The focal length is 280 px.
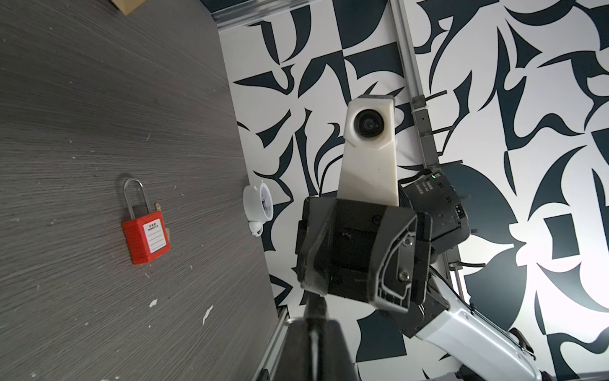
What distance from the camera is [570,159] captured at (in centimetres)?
63.6

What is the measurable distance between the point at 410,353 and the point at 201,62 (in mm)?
809

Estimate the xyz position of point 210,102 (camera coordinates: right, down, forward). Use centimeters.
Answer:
(-19.0, -16.9, 56.9)

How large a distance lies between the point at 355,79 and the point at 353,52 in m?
0.065

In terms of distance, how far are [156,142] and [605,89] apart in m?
0.931

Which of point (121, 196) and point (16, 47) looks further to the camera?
point (121, 196)

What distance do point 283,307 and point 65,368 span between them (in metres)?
0.587

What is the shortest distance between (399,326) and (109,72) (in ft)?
1.366

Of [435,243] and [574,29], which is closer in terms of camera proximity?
[435,243]

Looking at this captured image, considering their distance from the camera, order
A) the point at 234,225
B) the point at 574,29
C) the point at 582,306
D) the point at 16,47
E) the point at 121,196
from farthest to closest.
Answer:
the point at 582,306 → the point at 574,29 → the point at 234,225 → the point at 121,196 → the point at 16,47

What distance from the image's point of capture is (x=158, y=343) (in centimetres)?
32.5

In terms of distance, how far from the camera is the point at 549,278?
2.175 feet

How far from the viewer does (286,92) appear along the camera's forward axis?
73.4 cm

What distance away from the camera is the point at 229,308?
48.7 centimetres

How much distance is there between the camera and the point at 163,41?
442 mm

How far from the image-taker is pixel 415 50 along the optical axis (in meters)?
0.674

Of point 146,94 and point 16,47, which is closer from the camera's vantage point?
point 16,47

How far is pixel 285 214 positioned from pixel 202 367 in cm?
41.1

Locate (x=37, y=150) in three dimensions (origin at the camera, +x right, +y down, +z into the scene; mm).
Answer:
(-220, -31, 237)

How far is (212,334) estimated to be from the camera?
0.429m

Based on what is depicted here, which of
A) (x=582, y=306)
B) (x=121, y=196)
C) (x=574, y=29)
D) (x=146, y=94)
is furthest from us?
(x=582, y=306)

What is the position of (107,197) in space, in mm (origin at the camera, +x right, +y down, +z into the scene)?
(-202, 6, 293)

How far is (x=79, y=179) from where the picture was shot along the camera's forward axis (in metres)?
0.268
